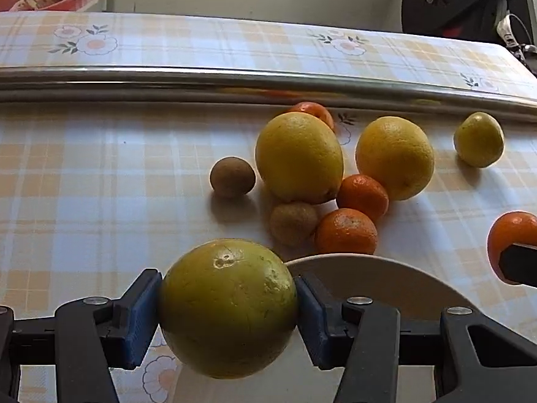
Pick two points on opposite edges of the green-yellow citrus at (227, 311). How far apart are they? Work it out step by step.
Actual size ≈ 4.3 cm
Endpoints: (227, 238), (227, 379)
Apparent size = 379 - 238 = 141 px
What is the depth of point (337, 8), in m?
1.53
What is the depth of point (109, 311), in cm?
10.5
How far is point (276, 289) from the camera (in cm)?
12.8
